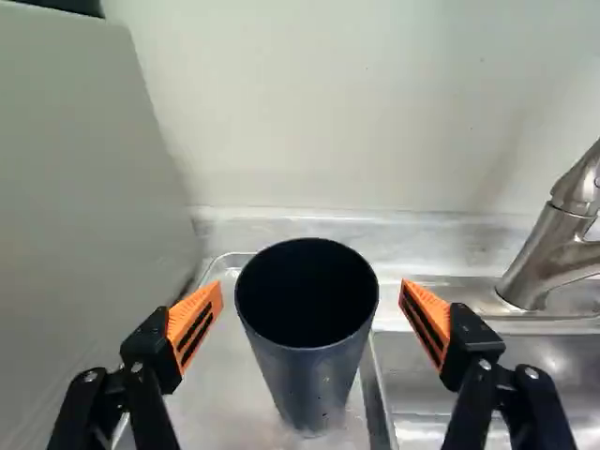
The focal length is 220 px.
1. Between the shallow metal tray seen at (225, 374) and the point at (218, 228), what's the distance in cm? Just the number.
22.2
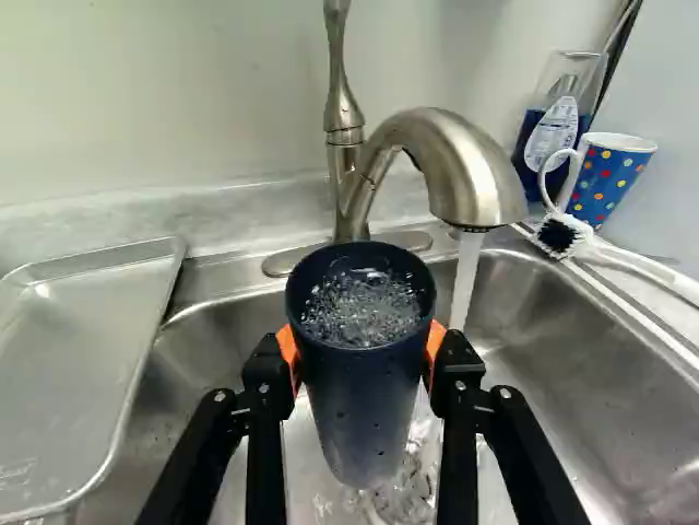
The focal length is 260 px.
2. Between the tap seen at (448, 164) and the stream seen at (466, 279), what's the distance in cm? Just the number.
7.5
